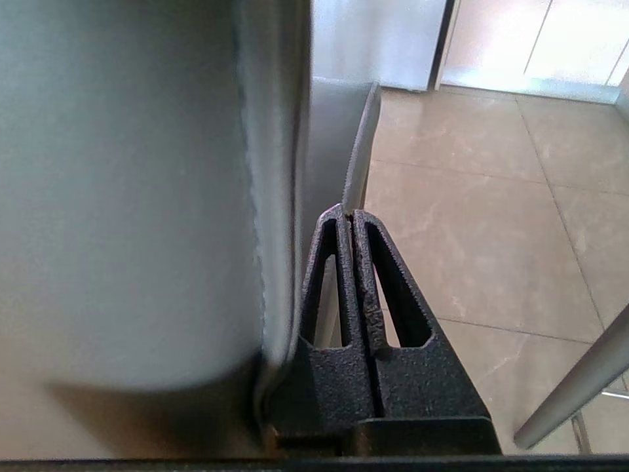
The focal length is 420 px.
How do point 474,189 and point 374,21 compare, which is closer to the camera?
Point 474,189

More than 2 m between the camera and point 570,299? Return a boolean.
False

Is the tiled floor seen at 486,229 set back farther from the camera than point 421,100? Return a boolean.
False

